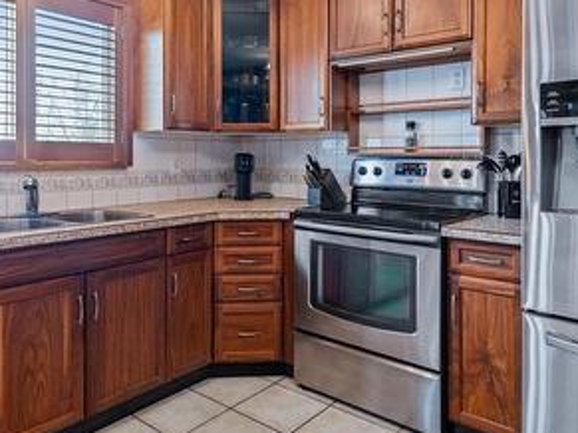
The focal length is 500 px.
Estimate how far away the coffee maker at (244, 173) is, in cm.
319.9
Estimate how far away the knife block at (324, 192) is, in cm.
282.0
